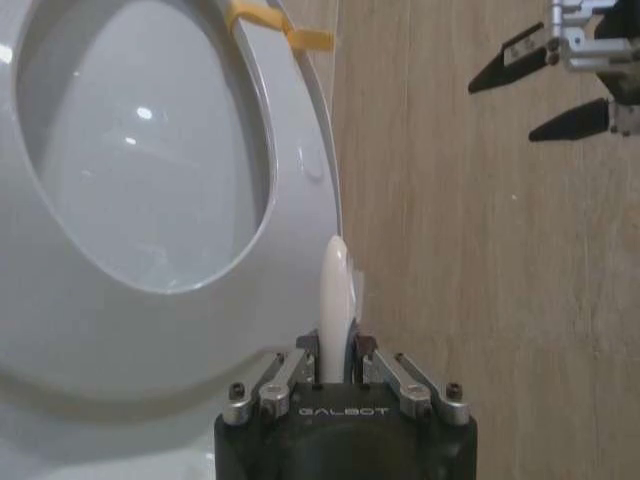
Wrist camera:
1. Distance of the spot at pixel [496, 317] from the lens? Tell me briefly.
Depth: 20.2in.
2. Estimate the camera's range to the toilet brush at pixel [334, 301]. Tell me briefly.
7.0in, roughly.
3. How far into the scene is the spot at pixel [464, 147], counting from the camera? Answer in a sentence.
It's 23.5in away.
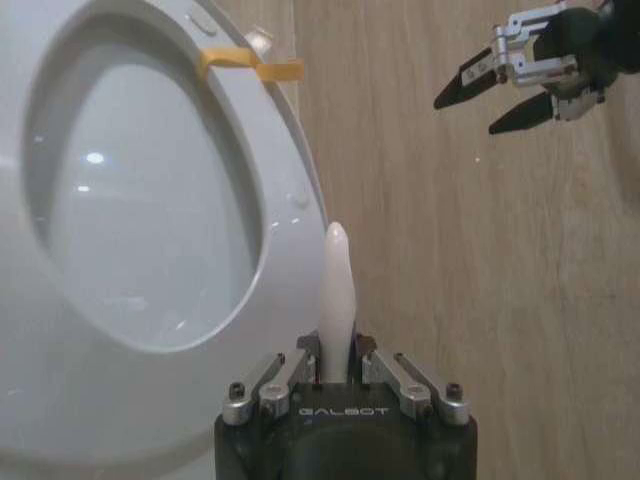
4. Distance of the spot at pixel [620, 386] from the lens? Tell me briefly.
Depth: 17.0in.
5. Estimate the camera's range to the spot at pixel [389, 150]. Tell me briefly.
27.9in, roughly.
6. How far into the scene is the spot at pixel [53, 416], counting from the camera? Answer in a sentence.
It's 8.2in away.
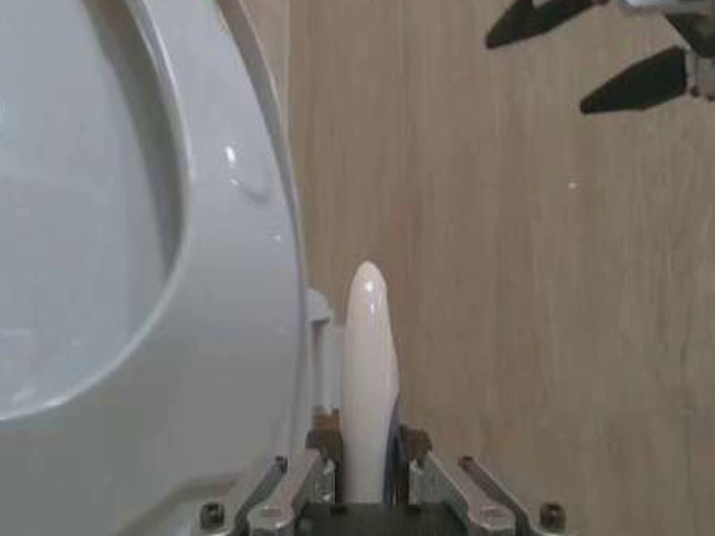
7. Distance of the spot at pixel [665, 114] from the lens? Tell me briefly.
Depth: 19.6in.
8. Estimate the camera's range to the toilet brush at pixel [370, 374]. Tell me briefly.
7.0in, roughly.
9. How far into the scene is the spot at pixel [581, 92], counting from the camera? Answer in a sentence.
It's 21.6in away.
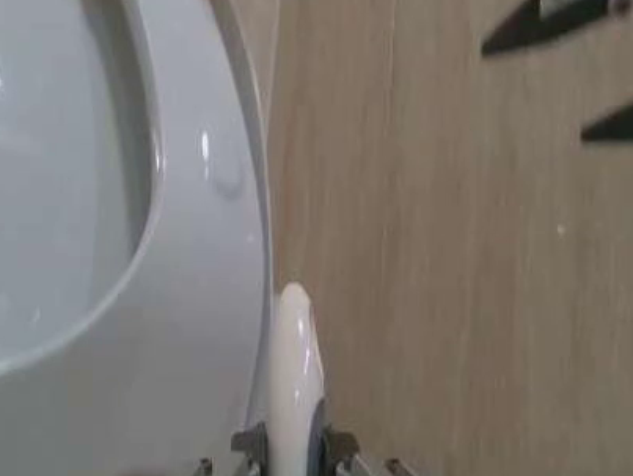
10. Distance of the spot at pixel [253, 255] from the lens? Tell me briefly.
Depth: 13.4in.
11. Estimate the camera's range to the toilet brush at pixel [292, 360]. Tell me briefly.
7.0in, roughly.
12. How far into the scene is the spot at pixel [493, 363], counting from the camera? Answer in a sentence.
It's 21.3in away.
